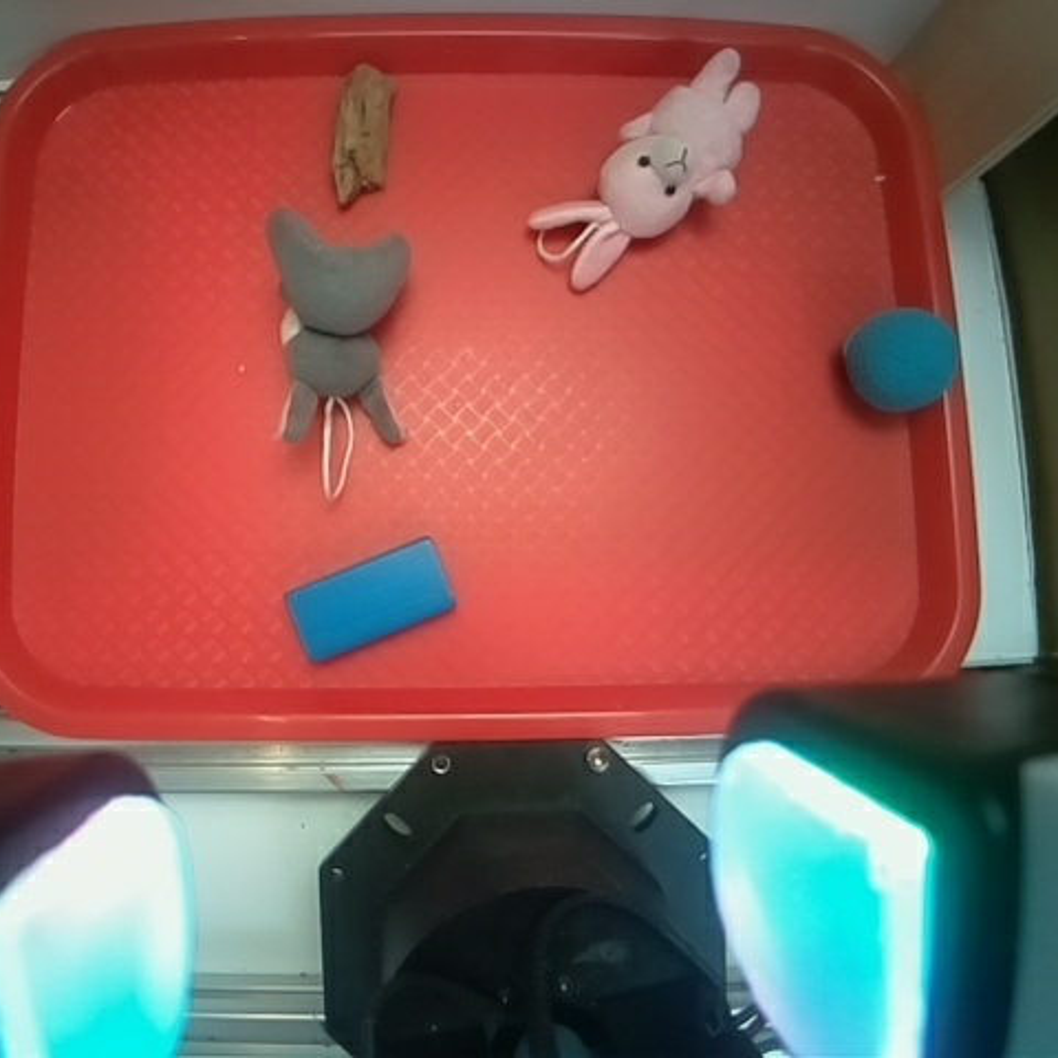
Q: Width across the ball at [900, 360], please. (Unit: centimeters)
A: Roughly 4.5 centimeters.
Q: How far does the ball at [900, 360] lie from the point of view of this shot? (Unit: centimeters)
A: Roughly 28.8 centimeters.
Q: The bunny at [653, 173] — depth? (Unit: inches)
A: Roughly 11.5 inches.
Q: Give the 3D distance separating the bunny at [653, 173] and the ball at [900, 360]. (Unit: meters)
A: Roughly 0.127 meters.
